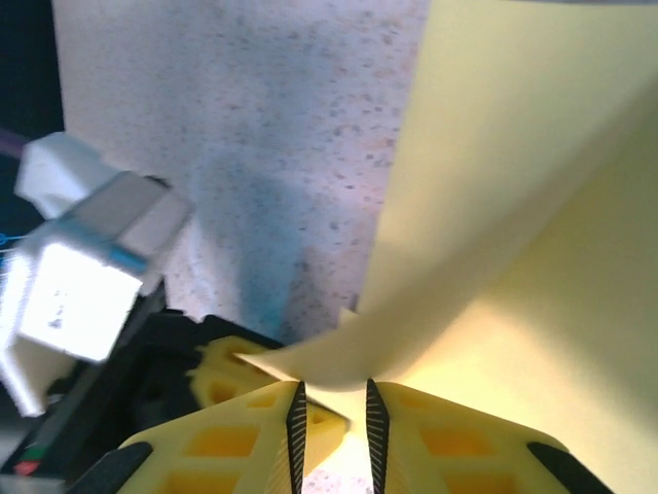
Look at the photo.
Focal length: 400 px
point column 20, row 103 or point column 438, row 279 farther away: point column 20, row 103
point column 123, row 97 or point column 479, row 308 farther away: point column 123, row 97
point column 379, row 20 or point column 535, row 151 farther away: point column 379, row 20
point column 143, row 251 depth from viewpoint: 100mm
